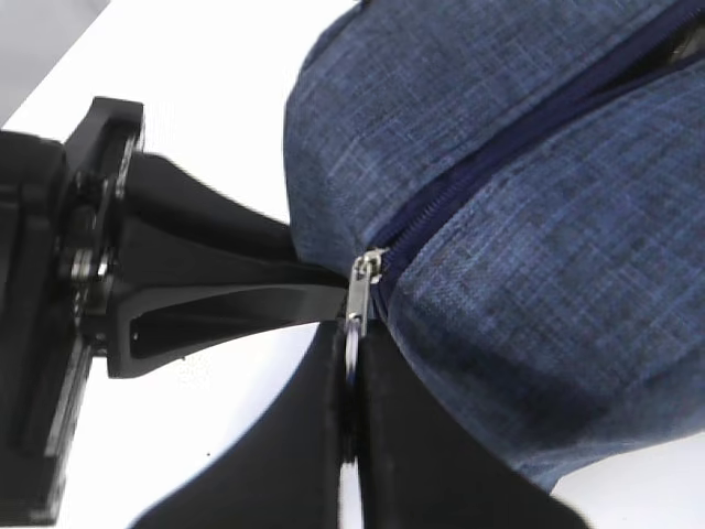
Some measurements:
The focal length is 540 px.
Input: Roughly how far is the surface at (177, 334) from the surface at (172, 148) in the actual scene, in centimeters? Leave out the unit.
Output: 34.3
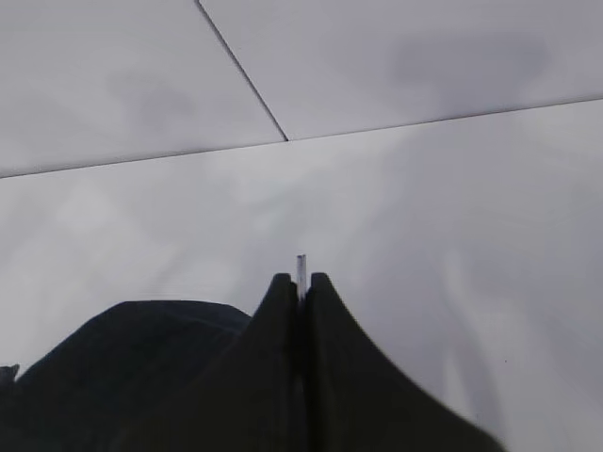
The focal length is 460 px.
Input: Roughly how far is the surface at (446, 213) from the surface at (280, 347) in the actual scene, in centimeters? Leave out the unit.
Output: 27.0
